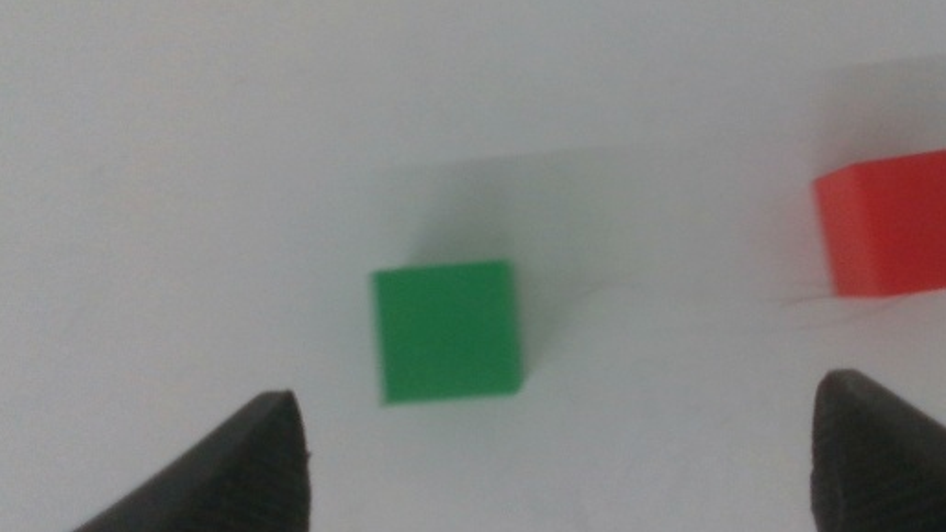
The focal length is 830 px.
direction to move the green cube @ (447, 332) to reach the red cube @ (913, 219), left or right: right
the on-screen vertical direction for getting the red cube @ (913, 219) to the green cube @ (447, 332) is down
